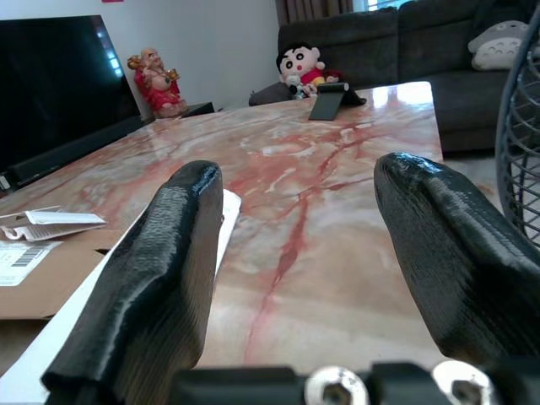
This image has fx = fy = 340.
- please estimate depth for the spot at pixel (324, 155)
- 486 millimetres
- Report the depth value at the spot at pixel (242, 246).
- 328 millimetres
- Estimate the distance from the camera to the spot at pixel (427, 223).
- 69 millimetres
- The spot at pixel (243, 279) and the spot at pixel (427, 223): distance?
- 230 millimetres
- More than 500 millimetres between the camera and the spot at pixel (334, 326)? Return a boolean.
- false
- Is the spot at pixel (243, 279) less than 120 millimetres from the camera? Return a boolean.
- false
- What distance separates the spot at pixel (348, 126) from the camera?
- 573 millimetres
